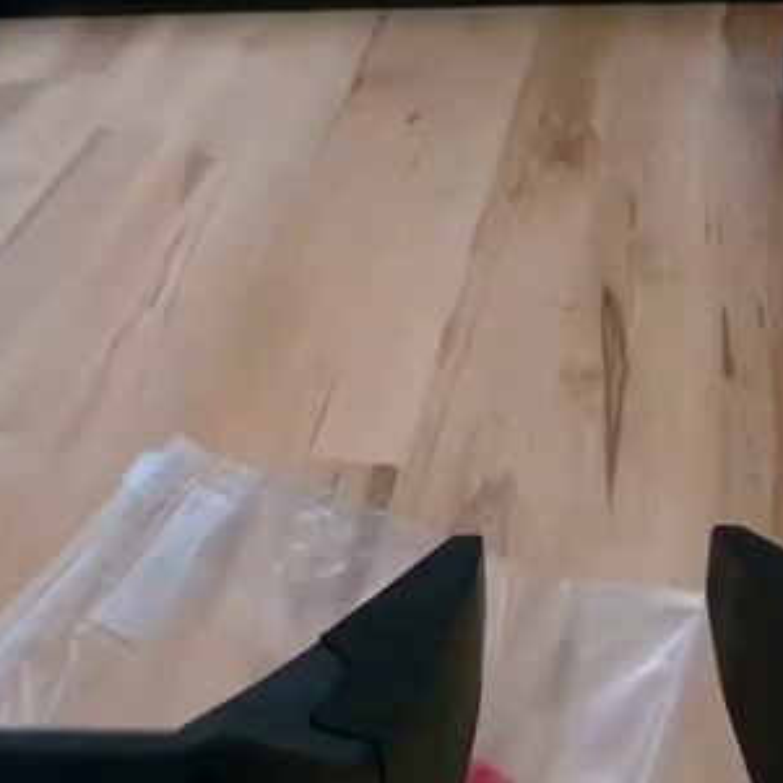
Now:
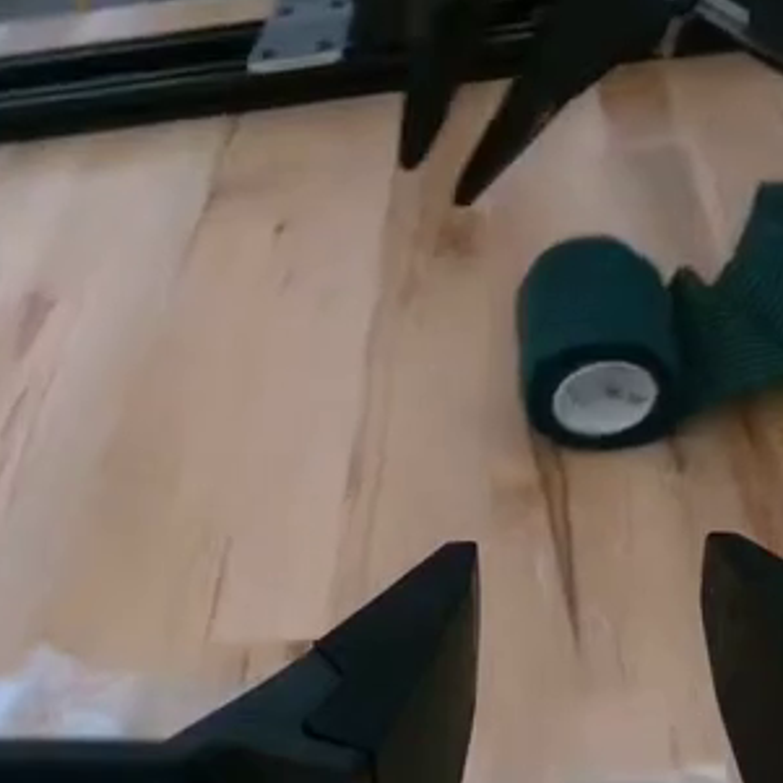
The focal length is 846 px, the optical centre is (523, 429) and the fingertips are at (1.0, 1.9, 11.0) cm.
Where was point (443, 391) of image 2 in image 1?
[534, 281]
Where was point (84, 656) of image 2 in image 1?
[211, 448]
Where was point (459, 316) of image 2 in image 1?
[559, 218]
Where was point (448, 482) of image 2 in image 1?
[524, 359]
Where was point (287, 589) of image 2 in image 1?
[377, 424]
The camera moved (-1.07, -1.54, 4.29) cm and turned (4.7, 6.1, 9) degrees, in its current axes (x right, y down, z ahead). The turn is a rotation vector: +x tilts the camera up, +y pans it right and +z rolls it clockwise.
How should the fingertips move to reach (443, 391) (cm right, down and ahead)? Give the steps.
Match in image 1: (534, 281)
Lens distortion: small
With the camera's turn undone = (534, 281) rotated by (-4.7, -6.1, -9) degrees = (427, 358)
Parallax in y = 358 - 391 = -33 px
Pixels from centre = 358 - 429 = -71 px
Depth = (focal length * move down - pixels from centre * move ahead) / parallax = (846 * (-1.54) - (-71) * 4.29) / (-33) = (-1302.84 - (-304.59)) / (-33) = -998.25 / (-33) = 30.2 cm
Right of the camera = (x - centre x) * depth / focal length = (443 - 523) * 30.2 / 846 = -2.9 cm
Down from the camera = (y - centre y) * depth / focal length = (391 - 429) * 30.2 / 846 = -1.4 cm
Offset = (right, down, depth) - fingertips = (-2.9, -1.4, 30.2) - (1.0, 1.9, 11.0) = (-3.9, -3.3, 19.2) cm
Would closing now pinch that exact spot? no
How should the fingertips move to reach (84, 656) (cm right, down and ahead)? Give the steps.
Match in image 1: (211, 448)
Lens distortion: small
With the camera's turn undone = (211, 448) rotated by (-4.7, -6.1, -9) degrees = (114, 579)
Parallax in y = 579 - 656 = -77 px
Pixels from centre = 579 - 429 = 150 px
Depth = (focal length * move down - pixels from centre * move ahead) / parallax = (846 * (-1.54) - 150 * 4.29) / (-77) = (-1302.84 - 643.5) / (-77) = -1946.34 / (-77) = 25.3 cm
Right of the camera = (x - centre x) * depth / focal length = (84 - 523) * 25.3 / 846 = -13.1 cm
Down from the camera = (y - centre y) * depth / focal length = (656 - 429) * 25.3 / 846 = 6.8 cm
Offset = (right, down, depth) - fingertips = (-13.1, 6.8, 25.3) - (1.0, 1.9, 11.0) = (-14.1, 4.9, 14.3) cm
Would closing now pinch that exact spot? no
